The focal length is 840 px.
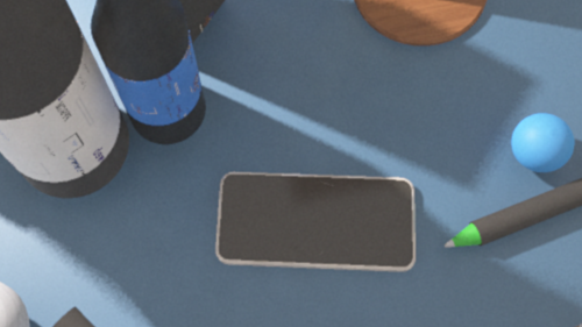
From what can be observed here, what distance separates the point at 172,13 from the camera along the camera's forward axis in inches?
19.84

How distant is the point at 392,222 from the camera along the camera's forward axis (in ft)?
2.004

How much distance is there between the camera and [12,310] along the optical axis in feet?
1.796

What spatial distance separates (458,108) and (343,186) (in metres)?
0.111

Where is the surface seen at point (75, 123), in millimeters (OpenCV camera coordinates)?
(-136, -25, 522)

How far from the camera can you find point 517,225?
602mm

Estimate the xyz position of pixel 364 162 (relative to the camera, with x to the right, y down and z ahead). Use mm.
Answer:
(55, -1, 635)

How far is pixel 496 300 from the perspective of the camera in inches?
23.66

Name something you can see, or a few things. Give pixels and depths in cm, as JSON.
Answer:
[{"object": "marker", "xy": [538, 208], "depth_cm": 60.4}, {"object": "ball", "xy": [543, 142], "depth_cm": 59.7}, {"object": "phone", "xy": [317, 221], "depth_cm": 61.1}]

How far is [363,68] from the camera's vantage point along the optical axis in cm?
66.1

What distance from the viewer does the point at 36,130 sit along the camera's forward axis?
501 mm

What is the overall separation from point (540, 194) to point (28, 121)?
359 mm

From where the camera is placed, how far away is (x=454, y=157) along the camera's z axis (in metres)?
0.636
